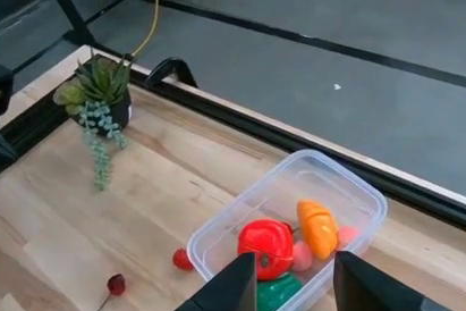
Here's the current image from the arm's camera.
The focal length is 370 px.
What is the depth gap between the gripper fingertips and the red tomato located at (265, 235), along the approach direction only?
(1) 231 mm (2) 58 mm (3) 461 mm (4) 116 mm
(1)

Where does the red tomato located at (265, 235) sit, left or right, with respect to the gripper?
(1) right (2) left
(2)

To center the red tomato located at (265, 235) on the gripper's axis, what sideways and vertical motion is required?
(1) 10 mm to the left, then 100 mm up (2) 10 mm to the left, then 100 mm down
(2)

